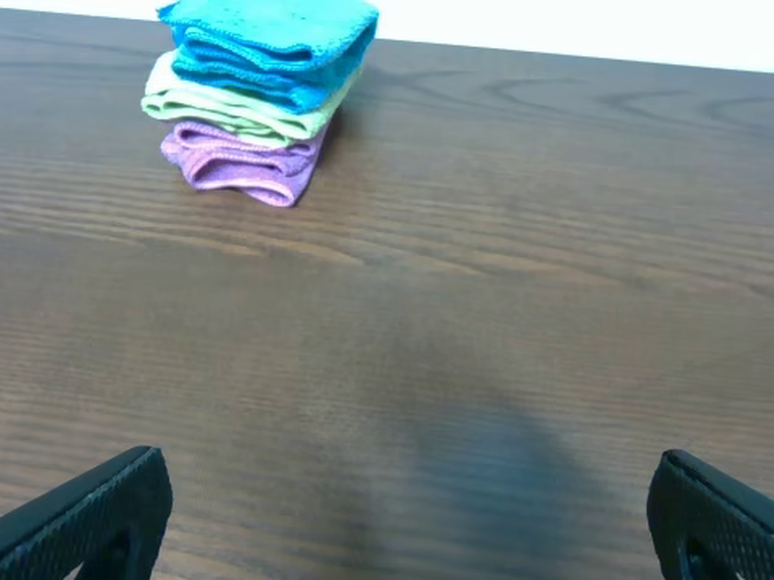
* **end effector aim correction toward the green cloth near 178,99:** 5.7 inches to the left, 1.4 inches up
* **move to the blue cloth near 278,49 in tool frame:** 3.0 inches to the left, 2.5 inches up, 10.7 inches forward
* **the purple cloth near 224,161 offset from gripper (L/R):** 4.7 inches to the left
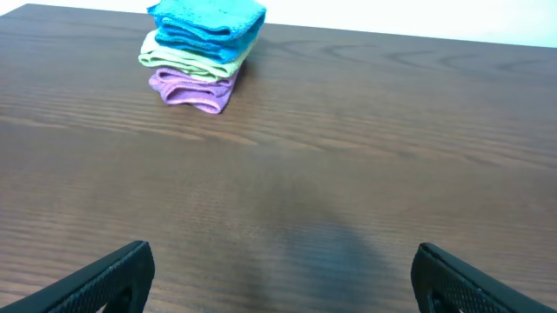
* **end effector aim correction toward the blue cloth near 211,27:** 3.0 inches to the left, 2.5 inches up
* **move to the green cloth near 157,56 in tool frame:** 5.7 inches to the left, 1.3 inches up, 11.0 inches forward
* **the purple cloth near 183,89 offset from gripper (L/R):** 4.7 inches to the left
